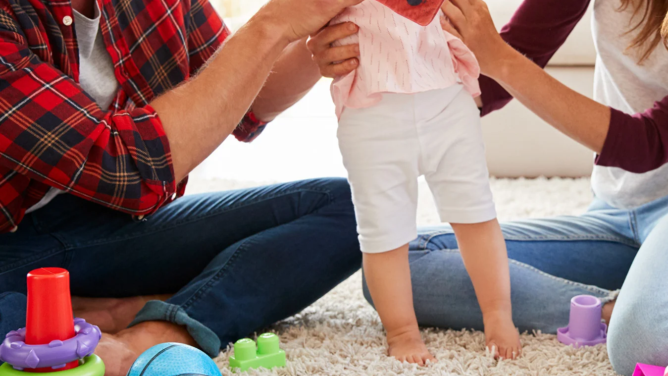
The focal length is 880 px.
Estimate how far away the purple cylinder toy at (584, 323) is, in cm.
127.1
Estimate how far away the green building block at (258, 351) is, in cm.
119.5
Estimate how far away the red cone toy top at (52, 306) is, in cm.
92.4
